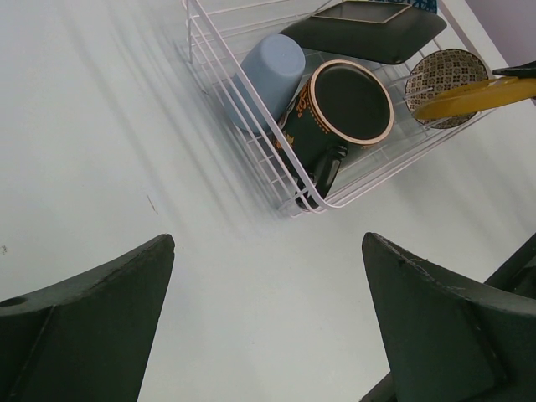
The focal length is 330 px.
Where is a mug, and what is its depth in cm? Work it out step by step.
Location: (341, 108)
Edges: (301, 89), (355, 143)
Size in the image = sqrt((355 - 301)^2 + (143 - 89)^2) = 76 px
Real size ≈ 8.0 cm
Depth = focal length * real size / size in the image = 330 * 8.0 / 76 = 34.7 cm
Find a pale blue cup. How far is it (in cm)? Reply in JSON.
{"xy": [274, 64], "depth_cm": 32.0}
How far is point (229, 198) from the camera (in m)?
0.396
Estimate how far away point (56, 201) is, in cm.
32.6
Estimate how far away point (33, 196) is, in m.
0.319
